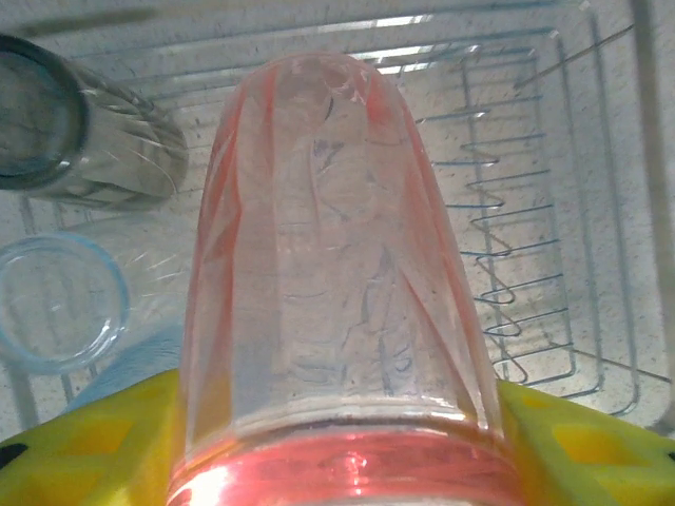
From where the picture was taken, the dish rack at column 527, row 316 is about 37 centimeters away.
Going straight from the point at column 533, row 490 to the dish rack at column 527, row 316 covers 34 centimeters.
Checking the point at column 596, row 137 against the smoky grey cup at column 80, row 137, the one with less depth is the smoky grey cup at column 80, row 137.
As the crow flies, the pale blue cup at column 58, row 300 to the smoky grey cup at column 80, row 137 is 7 centimeters.
Subtracting the depth of the point at column 93, row 170 from that of the point at column 205, row 97 gives 14 centimeters.
The z-distance from the camera to the point at column 222, row 28 is 32 centimeters.
From the viewpoint, the pale blue cup at column 58, row 300 is farther than the point at column 519, row 458 by approximately 10 centimeters.
A string stretched from the point at column 100, row 250 to the point at column 519, row 458 would measure 17 centimeters.
